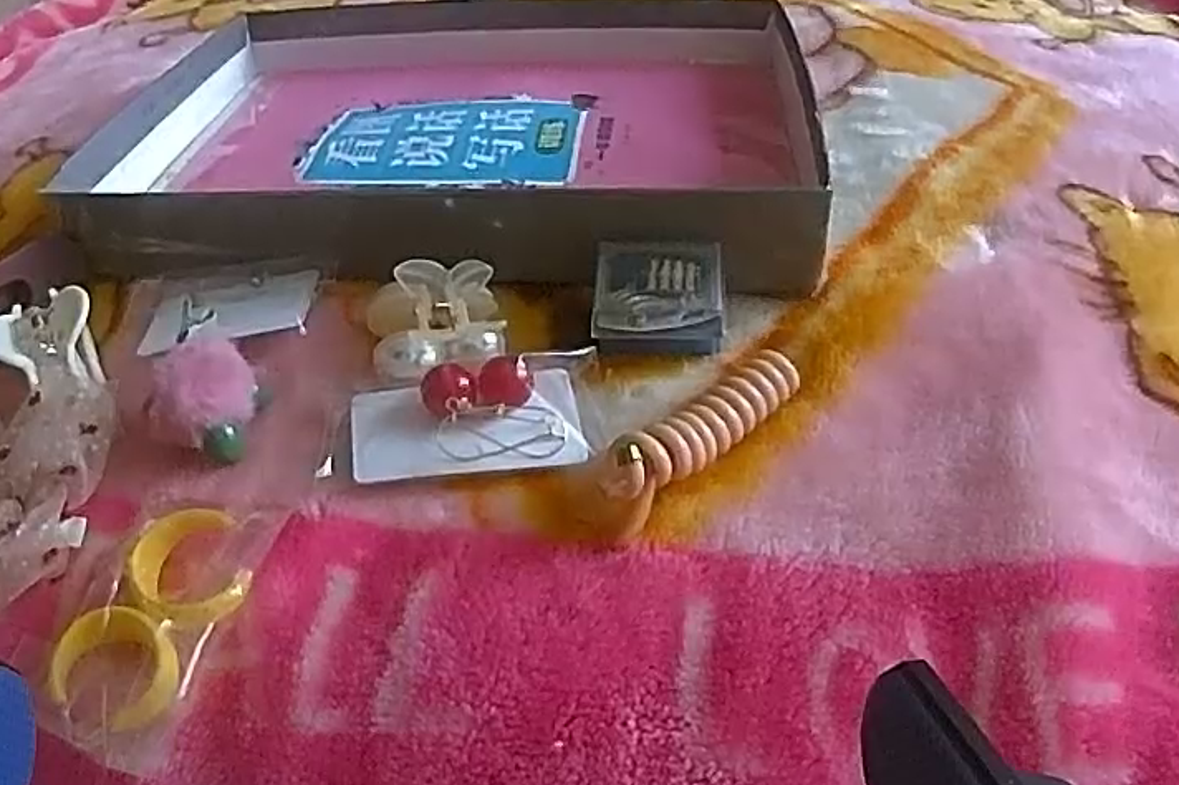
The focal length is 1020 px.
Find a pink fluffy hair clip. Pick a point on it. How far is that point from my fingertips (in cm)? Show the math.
Where the fingertips would meet: pixel (458, 669), depth ≈ 12.9 cm
Pink fluffy hair clip: pixel (206, 394), depth ≈ 30.3 cm
Forward = object depth − fingertip depth = 30.3 − 12.9 = 17.4 cm
Right of the fingertips ≈ -7.5 cm
Down from the fingertips ≈ -3.5 cm
Total distance = √(forward² + right² + down²) = √(17.4² + (-7.5)² + (-3.5)²) = 19.3 cm
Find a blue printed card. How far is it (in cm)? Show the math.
Pixel: (444, 139)
Opposite edges: (313, 142), (578, 142)
Size in the image = 578 − 313 = 265 px
True size ≈ 12.4 cm
Depth = focal length × true size ÷ size in the image = 1020 × 12.4 ÷ 265 = 47.7 cm
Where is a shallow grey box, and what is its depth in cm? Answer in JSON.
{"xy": [131, 229], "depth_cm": 37.8}
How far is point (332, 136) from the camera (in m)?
0.470
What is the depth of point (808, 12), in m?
0.565
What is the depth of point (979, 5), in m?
0.581
